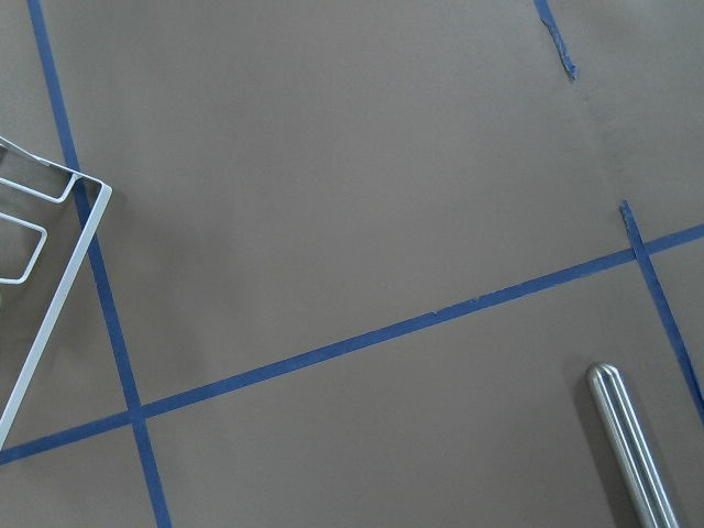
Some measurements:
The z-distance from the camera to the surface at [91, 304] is 38.8 centimeters.
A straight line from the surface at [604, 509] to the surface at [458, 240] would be 22.3 centimeters long.
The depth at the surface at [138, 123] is 40.8 centimeters.
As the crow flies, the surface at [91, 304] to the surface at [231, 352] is 11.3 centimeters.
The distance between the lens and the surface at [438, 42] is 41.8 centimeters.
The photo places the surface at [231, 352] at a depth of 38.4 centimeters.
